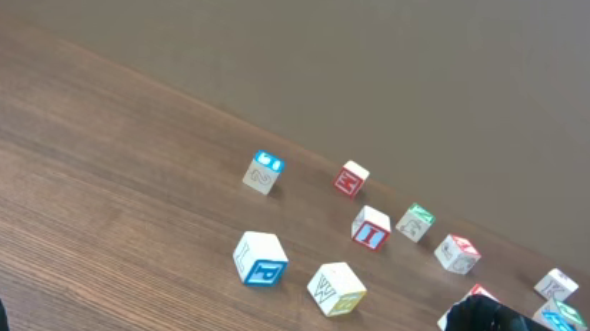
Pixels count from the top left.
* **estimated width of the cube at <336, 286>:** 3.8 centimetres
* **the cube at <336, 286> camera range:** 36.6 centimetres
